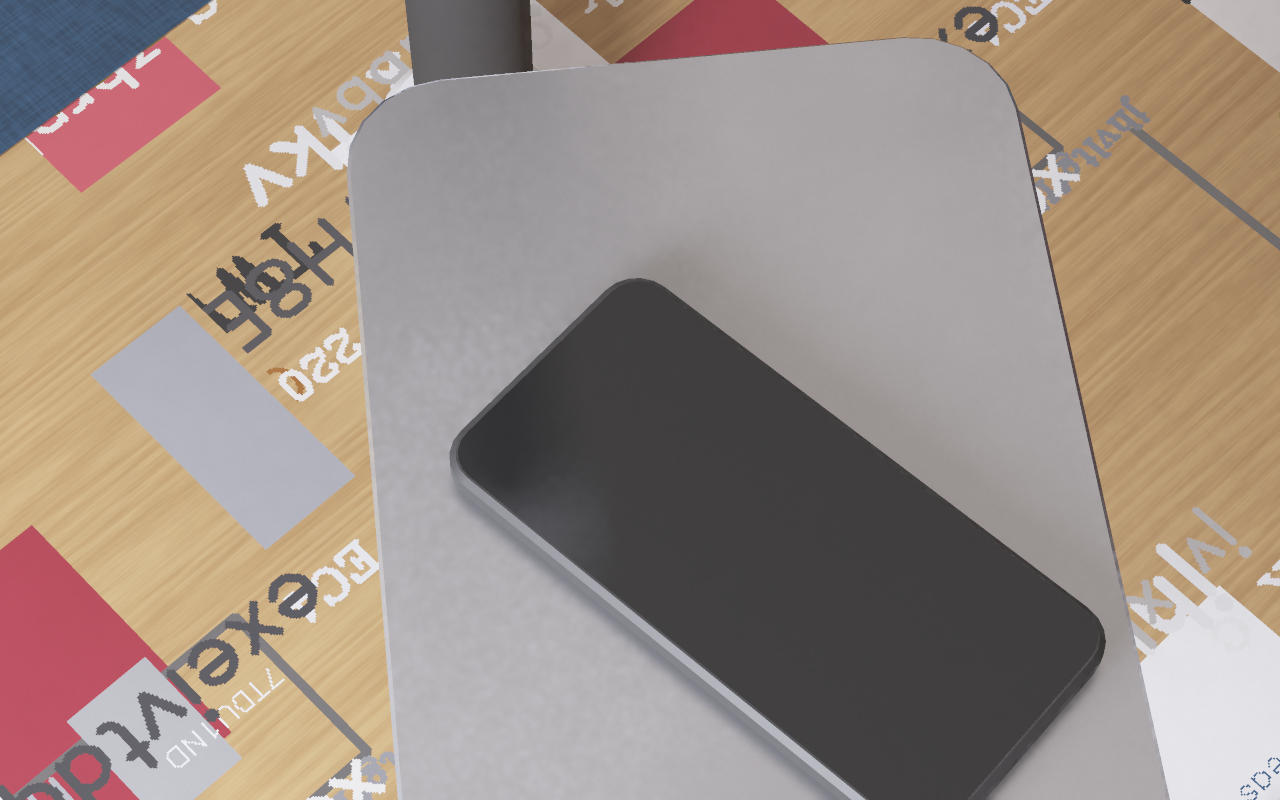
d(the phone at pixel (776, 554), pixel (1092, 414)): 33.6 centimeters
pixel (191, 602) camera range: 90.5 centimeters
camera depth of the phone at pixel (776, 554): 62.8 centimeters
